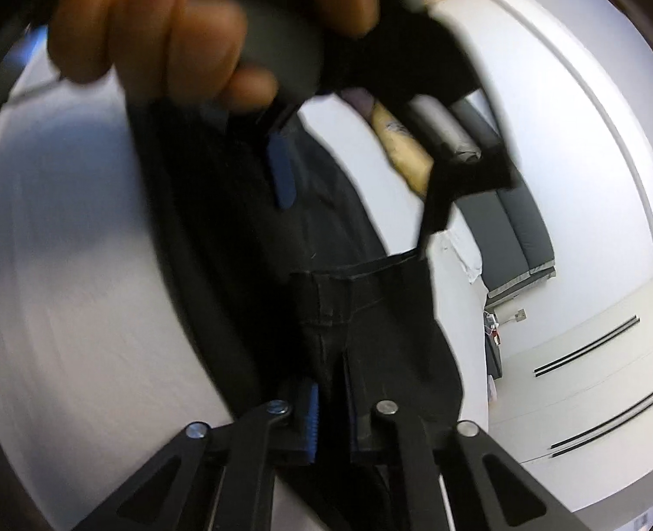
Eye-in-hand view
<question>depth check: point x=455, y=236 vs point x=174, y=334, which is farther</question>
<answer>Point x=455, y=236</answer>
<question>I'm trying to figure out how much farther back point x=152, y=228 is than point x=108, y=319. Any idea? No need to be exact.</question>
<answer>3 cm</answer>
<question>Please report the distance between the lens and point x=448, y=144. No need to be exact.</question>
<answer>11 cm</answer>
<question>Between point x=174, y=334 and point x=112, y=369, what's the distance? No need to be exact.</question>
<answer>3 cm</answer>
